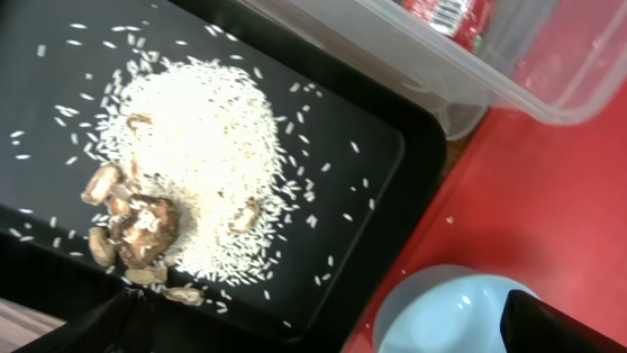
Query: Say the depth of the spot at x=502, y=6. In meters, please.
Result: about 0.225 m
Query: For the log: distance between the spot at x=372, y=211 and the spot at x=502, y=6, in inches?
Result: about 6.1 in
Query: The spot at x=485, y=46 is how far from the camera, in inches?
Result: about 8.9 in
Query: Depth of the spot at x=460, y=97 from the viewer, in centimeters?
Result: about 21.9 cm
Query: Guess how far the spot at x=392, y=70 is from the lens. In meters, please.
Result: about 0.222 m
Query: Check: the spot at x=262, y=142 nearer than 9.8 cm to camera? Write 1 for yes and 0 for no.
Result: 0
